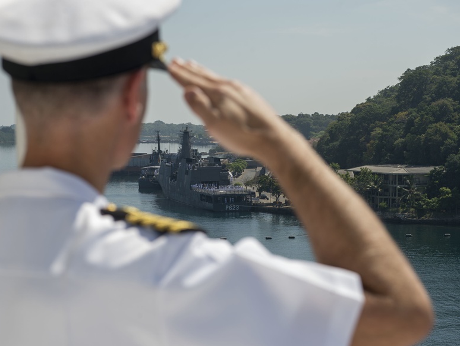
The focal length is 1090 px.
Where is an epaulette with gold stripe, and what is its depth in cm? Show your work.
Pixel: (150, 220)
Edge pixels: (101, 209), (205, 231)
Size in the image = sqrt((205 - 101)^2 + (231 - 209)^2) = 106 px
True size ≈ 13.6 cm
Depth = focal length * true size / size in the image = 1090 * 13.6 / 106 = 139.8 cm
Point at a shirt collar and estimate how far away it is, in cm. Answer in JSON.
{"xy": [45, 185], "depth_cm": 137.9}
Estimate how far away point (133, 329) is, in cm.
129.1
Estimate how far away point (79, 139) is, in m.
1.386
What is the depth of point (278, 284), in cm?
127.4
